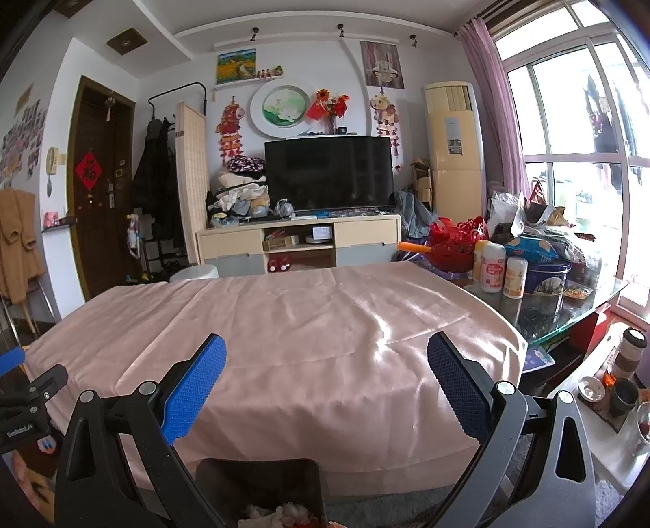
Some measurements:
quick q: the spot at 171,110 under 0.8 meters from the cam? No
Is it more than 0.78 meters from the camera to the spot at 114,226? Yes
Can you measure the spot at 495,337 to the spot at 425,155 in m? 2.29
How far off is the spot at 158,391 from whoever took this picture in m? 0.06
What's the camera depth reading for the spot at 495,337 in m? 0.30
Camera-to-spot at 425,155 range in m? 2.11
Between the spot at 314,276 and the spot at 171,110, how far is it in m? 2.42
